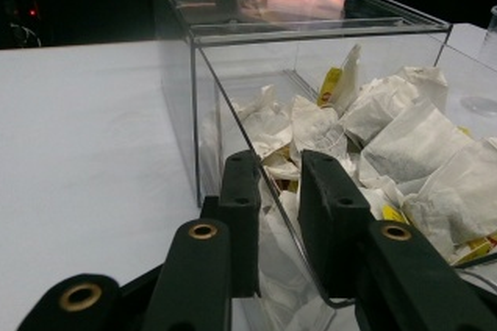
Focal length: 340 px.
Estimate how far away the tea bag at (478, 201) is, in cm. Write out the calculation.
Physical size ≈ 3.9 cm
Opposite edges: (462, 149), (489, 233)
Size in the image = sqrt((489 - 462)^2 + (233 - 149)^2) = 88 px
Depth = focal length * physical size / size in the image = 340 * 3.9 / 88 = 15.1 cm
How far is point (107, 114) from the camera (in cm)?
30.8
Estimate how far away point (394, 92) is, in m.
0.193
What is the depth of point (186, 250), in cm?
6.5
